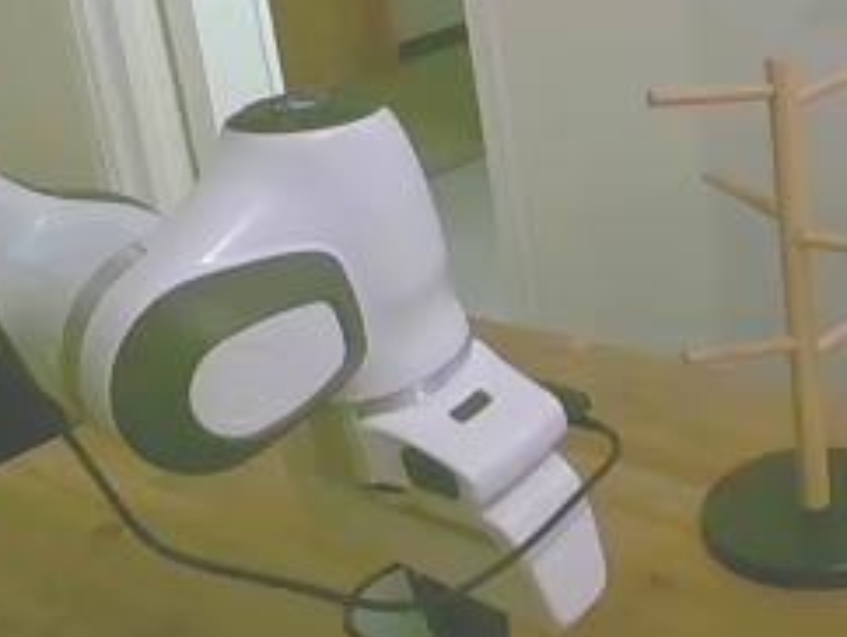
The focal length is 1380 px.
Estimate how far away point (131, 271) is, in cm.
56.4
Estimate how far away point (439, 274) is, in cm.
62.5
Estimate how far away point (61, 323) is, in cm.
57.9
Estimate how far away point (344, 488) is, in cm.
71.3
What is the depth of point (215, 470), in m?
0.563
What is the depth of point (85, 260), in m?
0.592
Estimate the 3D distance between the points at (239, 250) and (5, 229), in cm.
12.2
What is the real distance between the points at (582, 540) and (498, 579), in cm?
4.8
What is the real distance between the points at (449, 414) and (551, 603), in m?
0.096
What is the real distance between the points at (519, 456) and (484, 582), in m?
0.086
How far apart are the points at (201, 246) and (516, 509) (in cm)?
18.1
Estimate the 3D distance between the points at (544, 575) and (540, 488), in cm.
3.8
